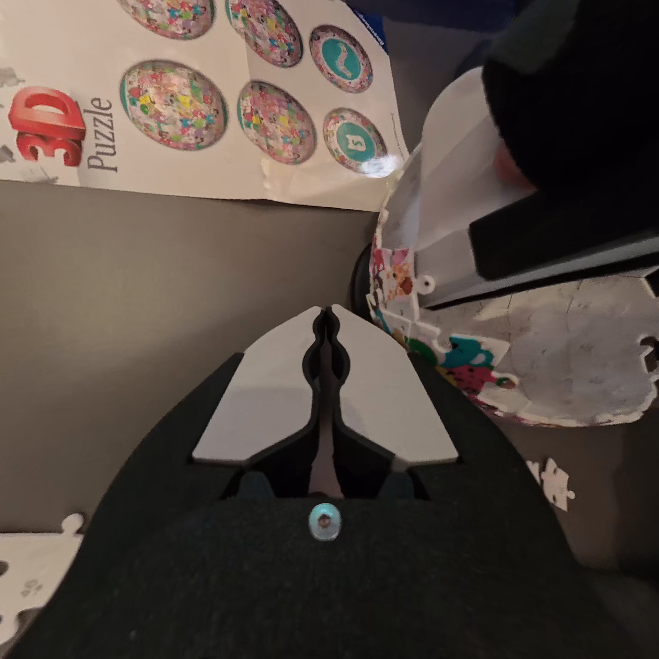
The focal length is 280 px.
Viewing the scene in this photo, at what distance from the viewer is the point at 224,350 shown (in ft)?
0.424

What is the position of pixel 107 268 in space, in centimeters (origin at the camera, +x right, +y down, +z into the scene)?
(-9.2, -2.5, 11.5)

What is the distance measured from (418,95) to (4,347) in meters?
0.278

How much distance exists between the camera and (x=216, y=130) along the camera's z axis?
14.0 centimetres

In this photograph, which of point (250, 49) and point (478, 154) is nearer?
point (478, 154)

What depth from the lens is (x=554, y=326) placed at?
142mm

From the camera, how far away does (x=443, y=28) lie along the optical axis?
22.9 cm

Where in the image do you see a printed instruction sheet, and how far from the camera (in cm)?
(199, 107), 13.8 cm

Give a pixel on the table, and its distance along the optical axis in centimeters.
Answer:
(142, 303), 11.8 centimeters

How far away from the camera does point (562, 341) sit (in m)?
0.136

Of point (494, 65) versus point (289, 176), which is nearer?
point (494, 65)

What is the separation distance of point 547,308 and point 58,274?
8.89 inches

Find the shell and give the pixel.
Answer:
(556,360)

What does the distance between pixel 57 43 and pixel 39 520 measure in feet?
0.624

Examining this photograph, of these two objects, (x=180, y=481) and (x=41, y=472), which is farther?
(x=41, y=472)

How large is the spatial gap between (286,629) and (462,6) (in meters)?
0.404

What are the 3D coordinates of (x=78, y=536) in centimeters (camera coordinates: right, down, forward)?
(-9.0, 7.4, 9.9)

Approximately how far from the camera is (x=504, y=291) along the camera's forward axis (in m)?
0.087

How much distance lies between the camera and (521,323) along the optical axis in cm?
15.1

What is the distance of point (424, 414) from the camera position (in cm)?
7.3
